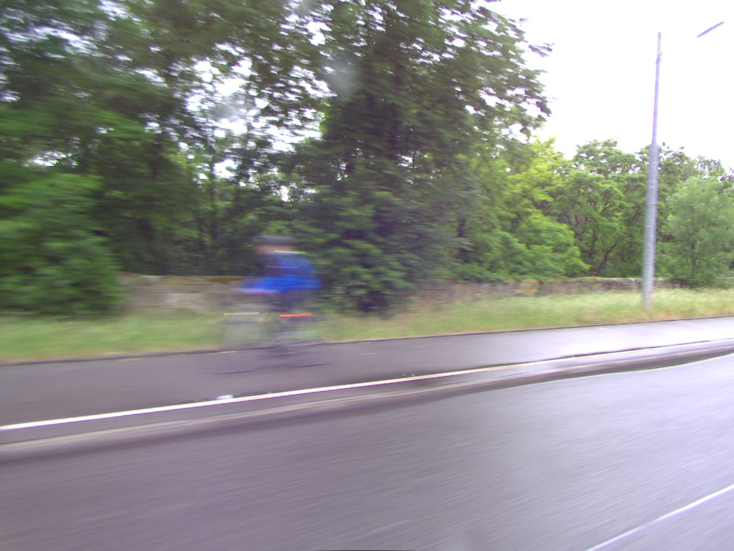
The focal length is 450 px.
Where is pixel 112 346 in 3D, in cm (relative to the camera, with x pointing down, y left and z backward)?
(105, 389, -693)

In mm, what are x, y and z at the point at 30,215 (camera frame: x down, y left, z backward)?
(-1167, 6806, -9168)

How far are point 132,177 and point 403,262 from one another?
8.05 meters

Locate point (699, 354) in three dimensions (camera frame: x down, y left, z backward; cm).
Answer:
(159, -699, -942)

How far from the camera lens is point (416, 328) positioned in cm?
962

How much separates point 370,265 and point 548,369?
5.53 metres

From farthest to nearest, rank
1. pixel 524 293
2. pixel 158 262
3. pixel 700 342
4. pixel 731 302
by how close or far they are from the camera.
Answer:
1. pixel 731 302
2. pixel 524 293
3. pixel 158 262
4. pixel 700 342

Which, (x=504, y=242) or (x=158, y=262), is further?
(x=504, y=242)

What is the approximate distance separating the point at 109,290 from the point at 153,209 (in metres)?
3.47

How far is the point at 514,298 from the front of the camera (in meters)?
15.2

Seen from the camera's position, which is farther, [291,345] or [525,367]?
[525,367]

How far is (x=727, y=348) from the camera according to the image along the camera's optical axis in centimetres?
966

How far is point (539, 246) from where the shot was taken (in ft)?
62.2

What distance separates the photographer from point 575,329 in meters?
10.7

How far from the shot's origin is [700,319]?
13711 mm

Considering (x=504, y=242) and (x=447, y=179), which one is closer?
(x=447, y=179)

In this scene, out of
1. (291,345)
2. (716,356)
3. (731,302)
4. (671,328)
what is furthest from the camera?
(731,302)

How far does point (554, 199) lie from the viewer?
32487 millimetres

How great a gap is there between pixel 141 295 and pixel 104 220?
2556 mm

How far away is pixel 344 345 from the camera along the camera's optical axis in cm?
720

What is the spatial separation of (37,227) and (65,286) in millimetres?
1292

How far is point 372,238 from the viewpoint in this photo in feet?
38.7

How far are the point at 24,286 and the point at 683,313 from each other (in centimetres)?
1796
